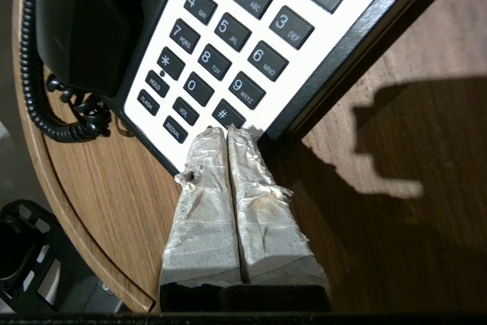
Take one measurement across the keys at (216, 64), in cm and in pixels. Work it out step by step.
True size ≈ 1.4 cm
Edges: (202, 52), (226, 72)
Apparent size = √((226 − 202)² + (72 − 52)²) = 31 px
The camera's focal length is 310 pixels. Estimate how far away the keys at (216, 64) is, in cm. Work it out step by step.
Distance = focal length × true size ÷ apparent size = 310 × 1.4 ÷ 31 = 14.0 cm
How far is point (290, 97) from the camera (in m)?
0.119
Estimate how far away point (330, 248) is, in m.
0.163
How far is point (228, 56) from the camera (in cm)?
13.0
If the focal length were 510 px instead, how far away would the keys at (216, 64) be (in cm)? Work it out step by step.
Distance = focal length × true size ÷ apparent size = 510 × 1.4 ÷ 31 = 23.0 cm
